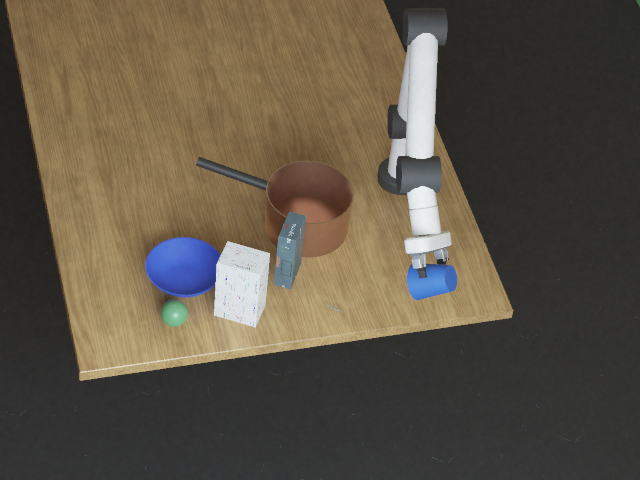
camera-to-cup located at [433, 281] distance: 3.66 m
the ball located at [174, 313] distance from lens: 3.73 m
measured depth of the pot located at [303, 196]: 4.06 m
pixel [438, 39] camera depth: 3.74 m
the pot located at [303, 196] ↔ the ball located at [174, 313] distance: 0.51 m
